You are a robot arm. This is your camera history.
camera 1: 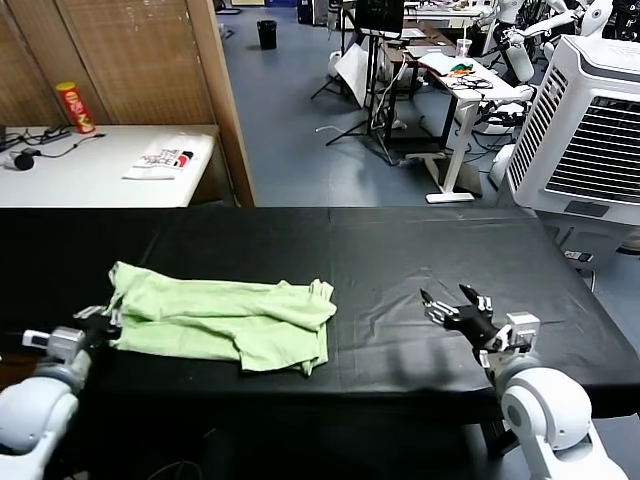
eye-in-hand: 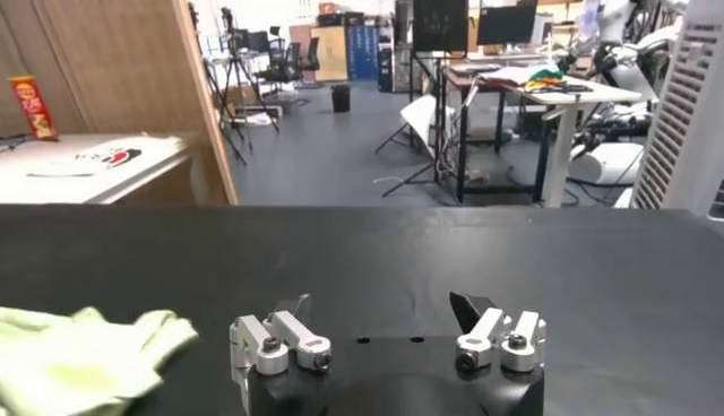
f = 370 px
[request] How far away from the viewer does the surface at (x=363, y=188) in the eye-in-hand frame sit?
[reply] approx. 275.2 centimetres
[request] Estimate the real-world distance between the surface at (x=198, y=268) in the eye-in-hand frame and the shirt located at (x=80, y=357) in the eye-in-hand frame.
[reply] approx. 18.5 centimetres
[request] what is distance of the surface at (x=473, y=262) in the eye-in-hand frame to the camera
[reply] approx. 49.4 centimetres
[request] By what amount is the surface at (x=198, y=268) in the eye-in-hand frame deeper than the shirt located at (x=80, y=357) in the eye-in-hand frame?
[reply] approx. 17.1 centimetres
